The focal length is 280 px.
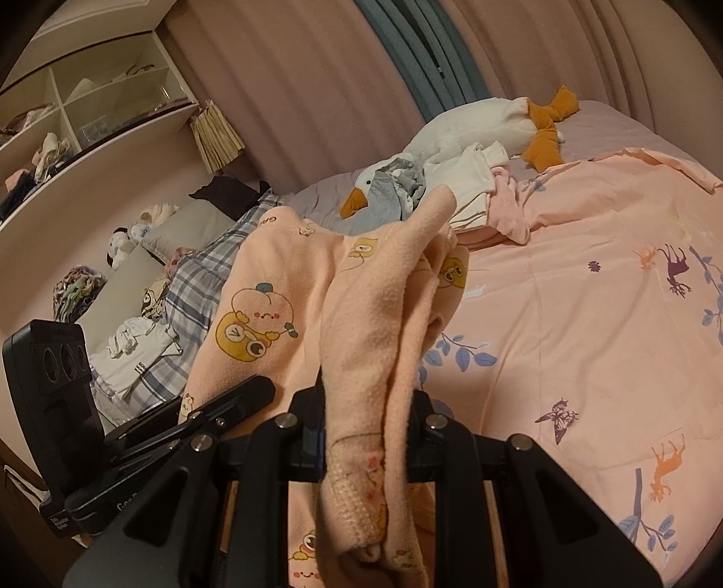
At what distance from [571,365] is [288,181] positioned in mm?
1656

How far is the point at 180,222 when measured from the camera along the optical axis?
112.5 centimetres

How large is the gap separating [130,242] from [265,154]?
36.25 inches

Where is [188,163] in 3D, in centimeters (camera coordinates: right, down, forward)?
(-106.4, -80.2, 134.7)

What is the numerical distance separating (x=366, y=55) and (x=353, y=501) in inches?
58.22

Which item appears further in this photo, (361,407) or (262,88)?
(262,88)

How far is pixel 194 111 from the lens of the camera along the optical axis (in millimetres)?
1223

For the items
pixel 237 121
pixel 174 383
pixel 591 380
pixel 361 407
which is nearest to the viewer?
pixel 361 407

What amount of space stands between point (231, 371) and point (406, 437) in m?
0.108

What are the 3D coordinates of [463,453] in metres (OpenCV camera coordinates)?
(0.029, 0.045, 0.066)

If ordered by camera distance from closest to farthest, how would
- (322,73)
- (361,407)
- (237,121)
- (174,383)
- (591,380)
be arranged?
(361,407)
(591,380)
(174,383)
(322,73)
(237,121)

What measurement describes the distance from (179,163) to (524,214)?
1757 mm

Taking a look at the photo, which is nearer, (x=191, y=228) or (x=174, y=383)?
(x=174, y=383)

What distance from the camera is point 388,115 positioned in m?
1.167

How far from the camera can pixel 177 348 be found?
71.9 cm

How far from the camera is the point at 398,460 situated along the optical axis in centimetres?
7.9

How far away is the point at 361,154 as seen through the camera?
135.5 centimetres

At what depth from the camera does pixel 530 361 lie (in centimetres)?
33.1

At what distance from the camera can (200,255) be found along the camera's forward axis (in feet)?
3.424

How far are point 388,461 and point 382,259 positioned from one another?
0.238 feet

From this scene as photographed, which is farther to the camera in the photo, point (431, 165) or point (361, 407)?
point (431, 165)

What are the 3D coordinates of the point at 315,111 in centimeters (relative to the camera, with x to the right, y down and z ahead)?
(-24.3, -95.7, 123.4)

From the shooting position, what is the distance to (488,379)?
1.150 ft
